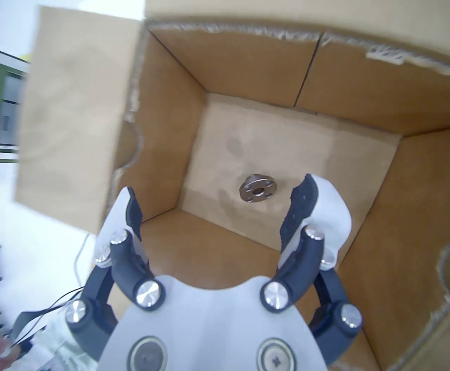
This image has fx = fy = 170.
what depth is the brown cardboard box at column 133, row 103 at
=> Approx. 16.0 cm.
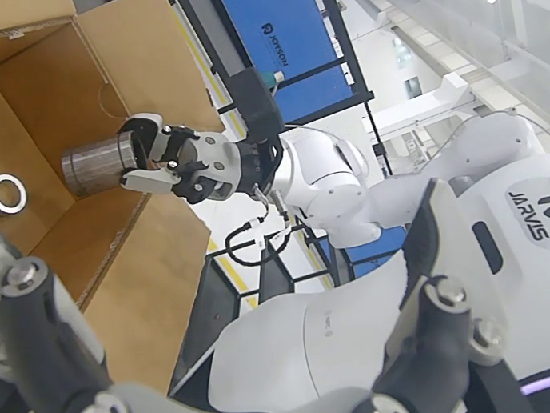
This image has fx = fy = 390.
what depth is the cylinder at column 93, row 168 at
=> Approx. 36.2 cm.
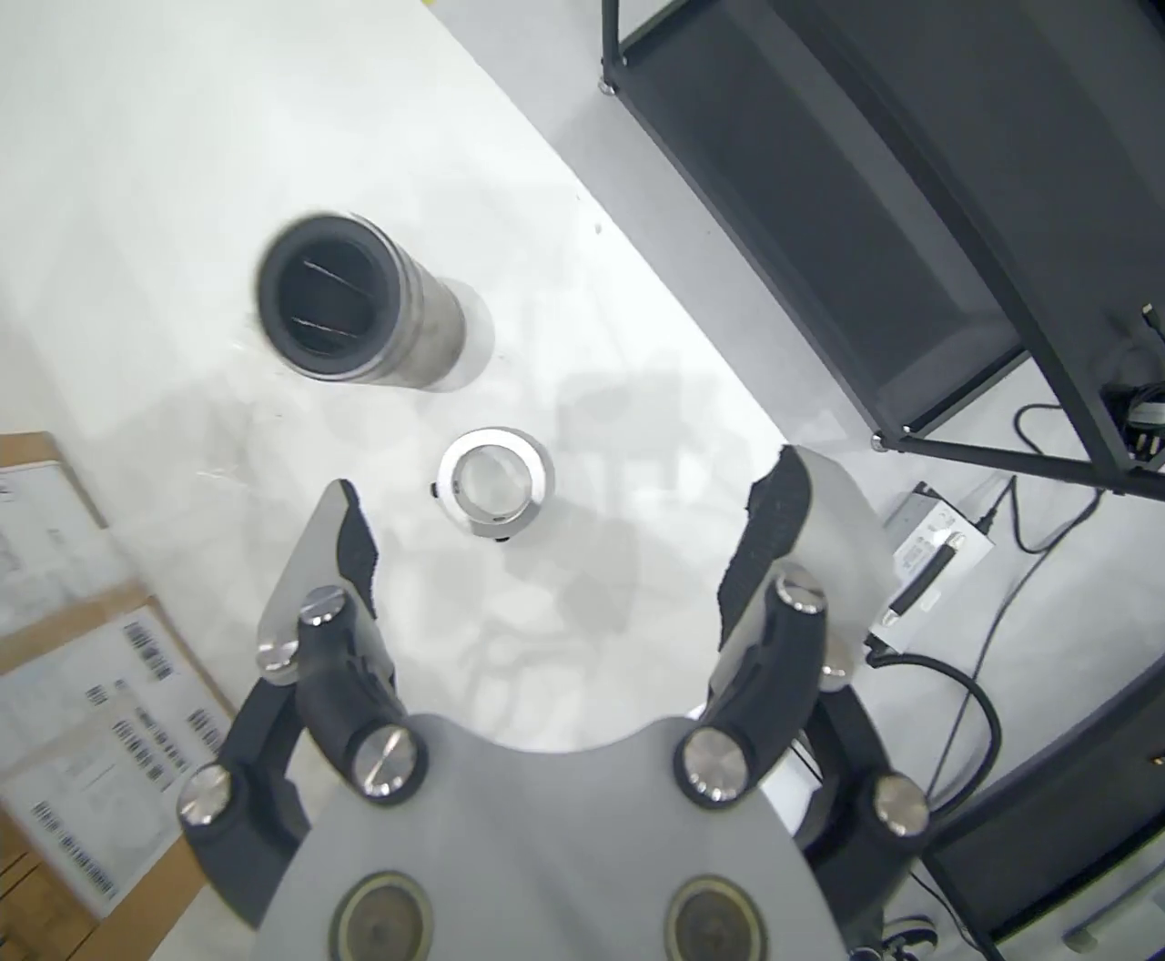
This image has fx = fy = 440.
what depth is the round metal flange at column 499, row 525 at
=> Approx. 19.4 cm.
